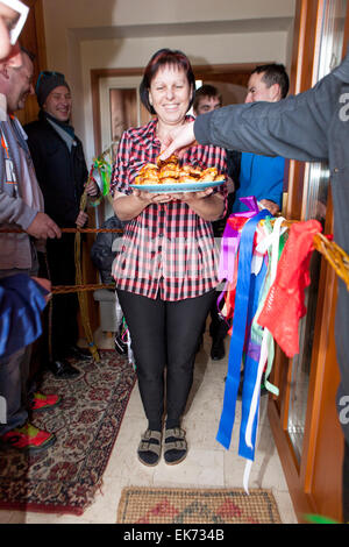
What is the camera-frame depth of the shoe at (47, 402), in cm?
203.6
